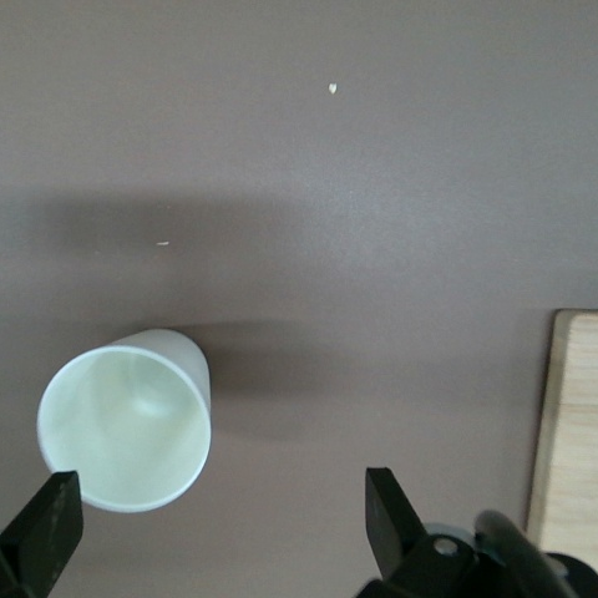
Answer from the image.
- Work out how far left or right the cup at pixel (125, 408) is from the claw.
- 0.061 m left to line up with the cup at pixel (125, 408).
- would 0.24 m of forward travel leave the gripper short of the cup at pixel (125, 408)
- No
